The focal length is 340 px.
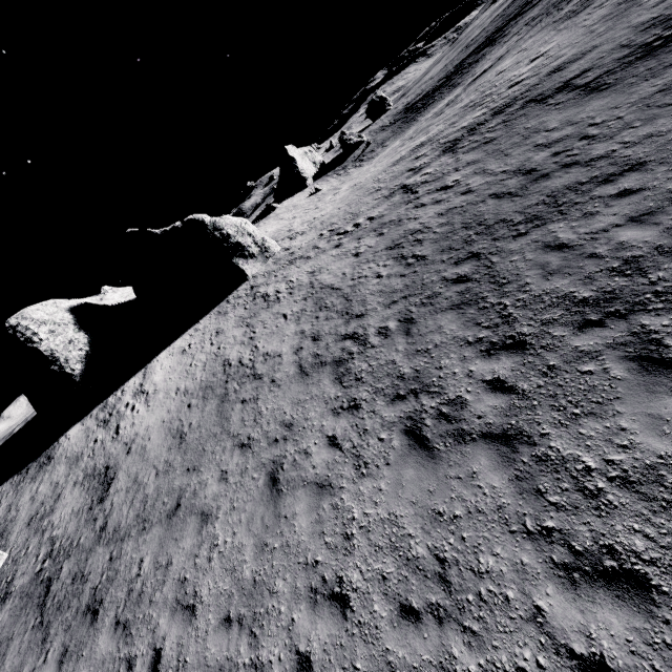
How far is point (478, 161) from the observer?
14930 mm

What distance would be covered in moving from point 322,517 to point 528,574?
3936mm

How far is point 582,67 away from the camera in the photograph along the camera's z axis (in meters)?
14.4

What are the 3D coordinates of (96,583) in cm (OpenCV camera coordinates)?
(-731, 754, 1024)

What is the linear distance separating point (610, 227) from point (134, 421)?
20517 mm

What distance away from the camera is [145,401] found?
1853cm

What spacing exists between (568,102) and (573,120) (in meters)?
2.01

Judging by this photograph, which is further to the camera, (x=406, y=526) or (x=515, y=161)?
(x=515, y=161)

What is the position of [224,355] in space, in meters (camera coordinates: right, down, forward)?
(-5.73, 1.00, 17.22)

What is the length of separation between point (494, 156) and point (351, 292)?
8.34 metres

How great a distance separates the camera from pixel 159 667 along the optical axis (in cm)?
700

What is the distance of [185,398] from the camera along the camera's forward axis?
1612 cm

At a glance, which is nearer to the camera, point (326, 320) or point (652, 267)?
point (652, 267)

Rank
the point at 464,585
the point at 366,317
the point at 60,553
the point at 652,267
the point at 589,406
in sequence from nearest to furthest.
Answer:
the point at 464,585, the point at 589,406, the point at 652,267, the point at 366,317, the point at 60,553

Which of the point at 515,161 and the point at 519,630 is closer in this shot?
the point at 519,630

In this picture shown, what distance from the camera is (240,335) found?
58.6 ft

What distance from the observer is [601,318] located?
245 inches

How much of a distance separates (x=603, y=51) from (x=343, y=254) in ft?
44.7

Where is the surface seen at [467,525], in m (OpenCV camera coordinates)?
(2.07, 2.98, 5.28)

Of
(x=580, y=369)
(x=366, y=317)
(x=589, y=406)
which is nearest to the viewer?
(x=589, y=406)

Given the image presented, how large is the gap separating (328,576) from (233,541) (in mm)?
3210

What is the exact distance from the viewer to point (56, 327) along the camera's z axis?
2098 centimetres

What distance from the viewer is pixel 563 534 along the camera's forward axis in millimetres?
4473
